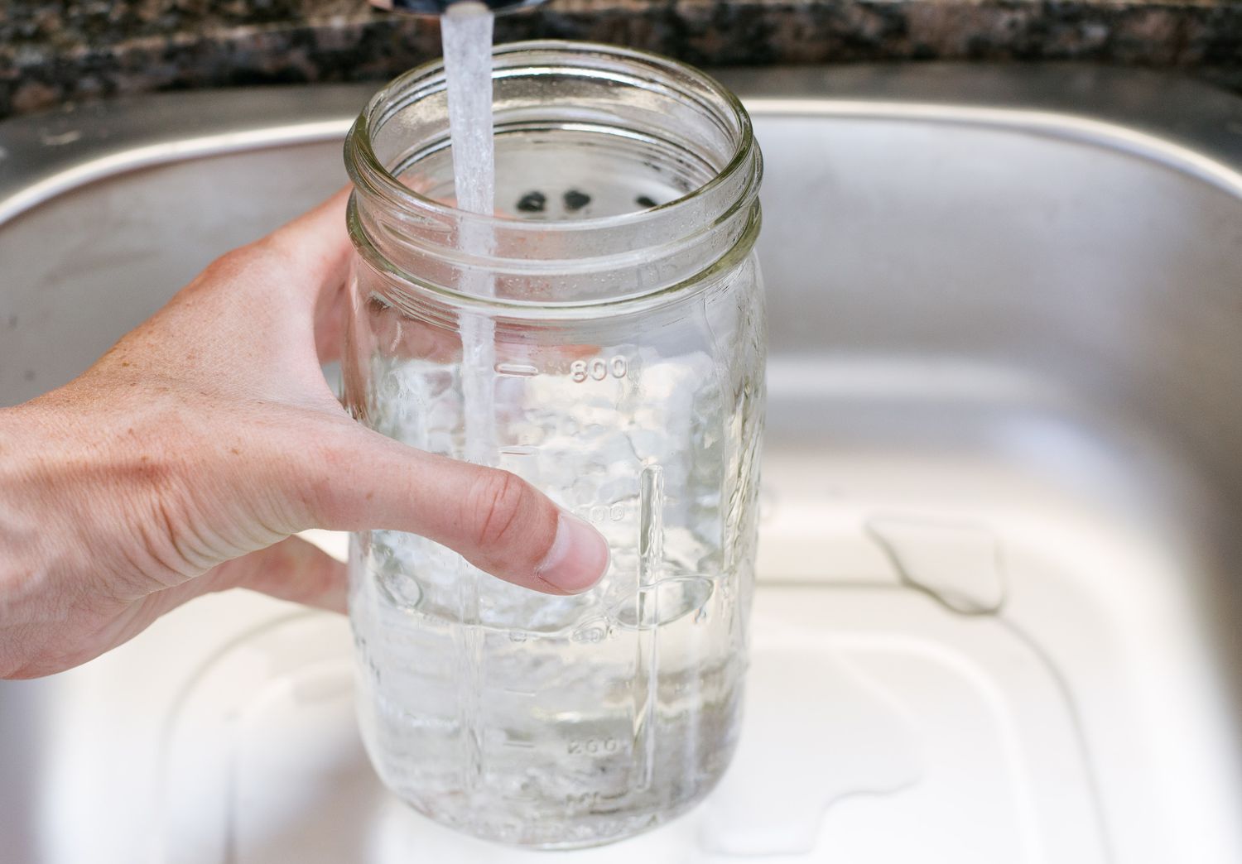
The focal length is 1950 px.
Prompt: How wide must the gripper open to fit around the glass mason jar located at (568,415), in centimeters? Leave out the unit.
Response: 8.8

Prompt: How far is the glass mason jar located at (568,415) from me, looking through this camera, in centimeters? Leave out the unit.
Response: 41.6

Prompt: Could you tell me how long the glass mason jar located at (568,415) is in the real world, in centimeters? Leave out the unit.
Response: 17.5

